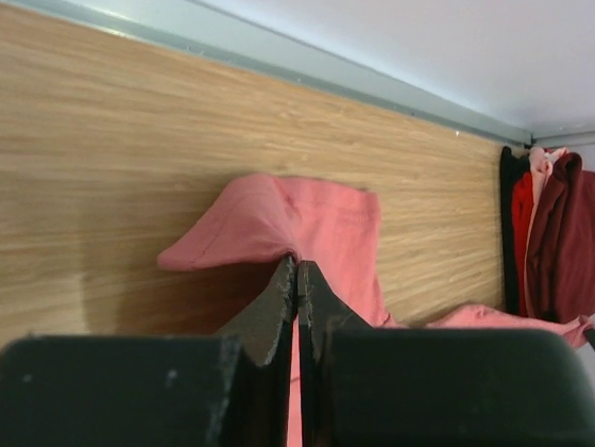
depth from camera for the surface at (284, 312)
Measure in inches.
3.7 inches
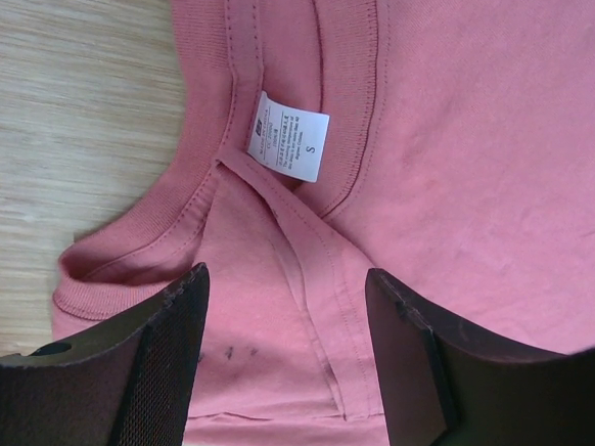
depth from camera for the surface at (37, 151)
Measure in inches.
5.9 inches
